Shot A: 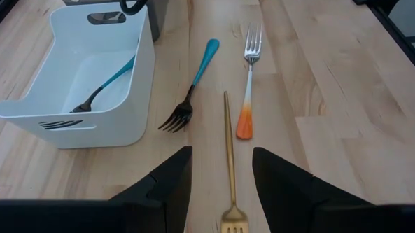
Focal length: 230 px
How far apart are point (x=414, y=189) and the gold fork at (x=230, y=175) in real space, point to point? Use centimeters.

Approx. 19.3 centimeters

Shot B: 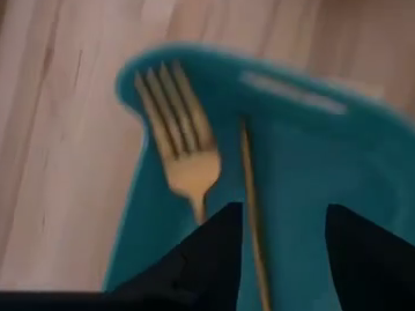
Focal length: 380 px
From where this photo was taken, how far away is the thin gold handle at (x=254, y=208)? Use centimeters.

Approx. 20.6 centimeters

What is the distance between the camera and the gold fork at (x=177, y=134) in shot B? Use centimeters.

Approx. 16.7 centimeters

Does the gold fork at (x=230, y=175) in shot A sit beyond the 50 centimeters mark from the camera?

No

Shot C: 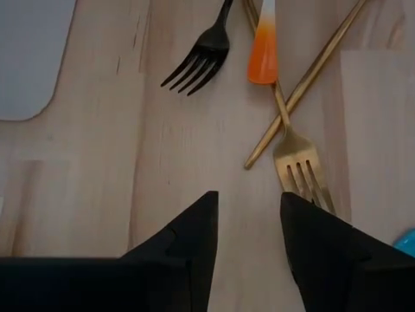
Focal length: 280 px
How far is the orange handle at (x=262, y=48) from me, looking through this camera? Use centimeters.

Approx. 17.8 centimeters

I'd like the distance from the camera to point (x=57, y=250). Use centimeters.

Approx. 18.7 centimeters

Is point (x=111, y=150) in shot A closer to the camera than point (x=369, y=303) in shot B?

No

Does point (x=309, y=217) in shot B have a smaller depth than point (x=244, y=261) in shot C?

No

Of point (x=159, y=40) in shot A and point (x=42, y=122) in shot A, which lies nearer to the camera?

Point (x=42, y=122) in shot A

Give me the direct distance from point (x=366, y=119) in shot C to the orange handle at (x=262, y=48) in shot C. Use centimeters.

Approx. 8.2 centimeters

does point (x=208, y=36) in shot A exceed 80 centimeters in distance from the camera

No

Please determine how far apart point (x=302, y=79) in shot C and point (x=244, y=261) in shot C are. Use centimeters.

Approx. 12.4 centimeters

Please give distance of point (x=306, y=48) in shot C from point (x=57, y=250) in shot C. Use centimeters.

Approx. 21.6 centimeters

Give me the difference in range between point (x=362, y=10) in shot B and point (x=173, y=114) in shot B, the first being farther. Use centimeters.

Approx. 3.3 centimeters

